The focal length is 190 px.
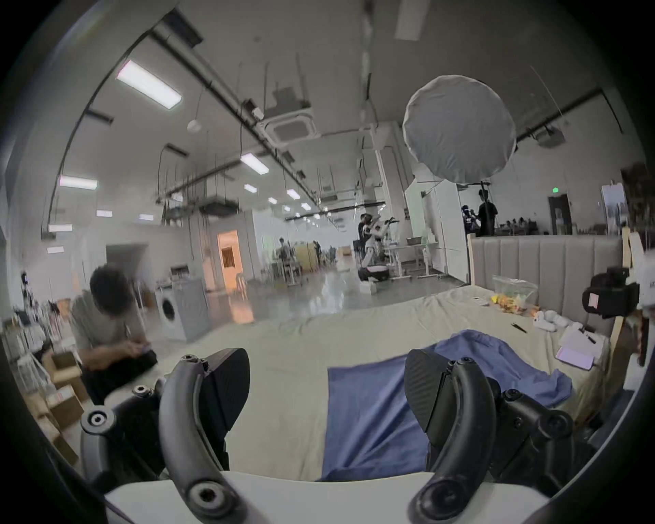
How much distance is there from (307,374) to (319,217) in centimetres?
744.2

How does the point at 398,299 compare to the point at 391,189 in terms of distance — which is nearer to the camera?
the point at 398,299

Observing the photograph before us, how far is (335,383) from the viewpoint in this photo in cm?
55.4

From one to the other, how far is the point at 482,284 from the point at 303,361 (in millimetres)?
1257

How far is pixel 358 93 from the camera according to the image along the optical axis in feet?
13.421

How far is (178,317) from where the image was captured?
2050 mm

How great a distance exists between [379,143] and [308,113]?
380.2 cm

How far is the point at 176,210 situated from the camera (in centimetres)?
583.6

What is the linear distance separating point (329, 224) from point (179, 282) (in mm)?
6182

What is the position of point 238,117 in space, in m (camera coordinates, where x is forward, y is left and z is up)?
(2.671, 1.642, 2.682)

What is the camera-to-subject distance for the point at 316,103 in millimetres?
4425

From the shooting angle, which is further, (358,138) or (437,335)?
(358,138)

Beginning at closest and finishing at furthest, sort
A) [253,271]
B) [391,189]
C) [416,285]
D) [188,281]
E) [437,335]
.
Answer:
[437,335] < [188,281] < [416,285] < [391,189] < [253,271]

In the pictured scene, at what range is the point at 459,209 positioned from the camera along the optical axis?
2.466 metres

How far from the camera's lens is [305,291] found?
4.838m

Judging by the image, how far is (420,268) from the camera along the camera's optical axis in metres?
4.899

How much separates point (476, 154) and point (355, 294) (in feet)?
9.927

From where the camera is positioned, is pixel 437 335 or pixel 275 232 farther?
pixel 275 232

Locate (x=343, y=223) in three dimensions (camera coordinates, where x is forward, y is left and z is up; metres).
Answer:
(7.628, -0.607, 1.557)

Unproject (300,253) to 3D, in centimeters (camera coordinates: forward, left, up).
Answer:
(732.9, 105.6, 36.8)

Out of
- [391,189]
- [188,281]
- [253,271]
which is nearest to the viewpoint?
[188,281]

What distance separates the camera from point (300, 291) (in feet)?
15.896

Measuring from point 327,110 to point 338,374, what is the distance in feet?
21.751
